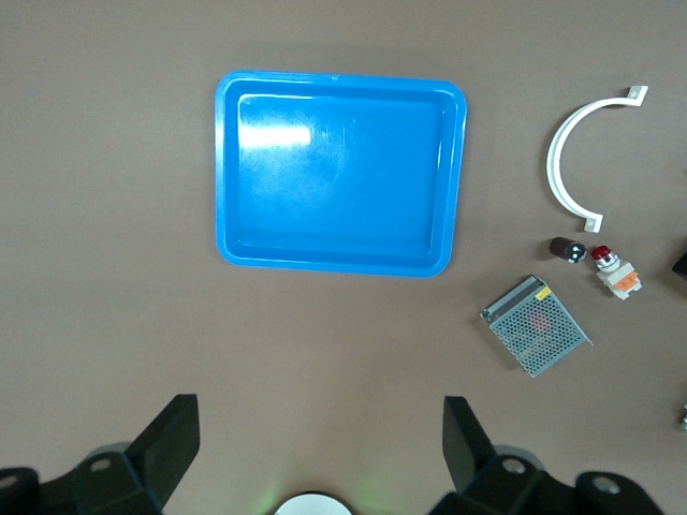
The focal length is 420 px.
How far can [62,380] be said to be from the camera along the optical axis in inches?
26.69

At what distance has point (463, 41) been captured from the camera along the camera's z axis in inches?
21.68

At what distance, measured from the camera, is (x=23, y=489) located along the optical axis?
0.313ft

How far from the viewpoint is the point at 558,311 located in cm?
58.8

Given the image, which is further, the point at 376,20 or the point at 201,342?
the point at 201,342

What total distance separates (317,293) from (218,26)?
1.294 ft

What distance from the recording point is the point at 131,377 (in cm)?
67.3

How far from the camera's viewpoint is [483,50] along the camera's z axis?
1.813 feet

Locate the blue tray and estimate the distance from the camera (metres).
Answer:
(341, 78), 0.535 metres

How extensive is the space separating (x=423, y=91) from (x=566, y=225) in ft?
0.93

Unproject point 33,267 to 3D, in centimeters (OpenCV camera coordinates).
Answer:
(-48.4, 0.9, 63.7)

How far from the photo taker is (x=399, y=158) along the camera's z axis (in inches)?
23.06

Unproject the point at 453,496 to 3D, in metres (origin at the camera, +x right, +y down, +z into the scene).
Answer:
(0.022, 0.049, 0.087)

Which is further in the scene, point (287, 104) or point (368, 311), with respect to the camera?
point (368, 311)

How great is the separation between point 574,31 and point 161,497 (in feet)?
2.19

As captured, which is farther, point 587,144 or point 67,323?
point 67,323

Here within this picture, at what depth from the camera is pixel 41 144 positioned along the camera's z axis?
59.5 cm

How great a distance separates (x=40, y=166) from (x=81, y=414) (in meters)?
0.41
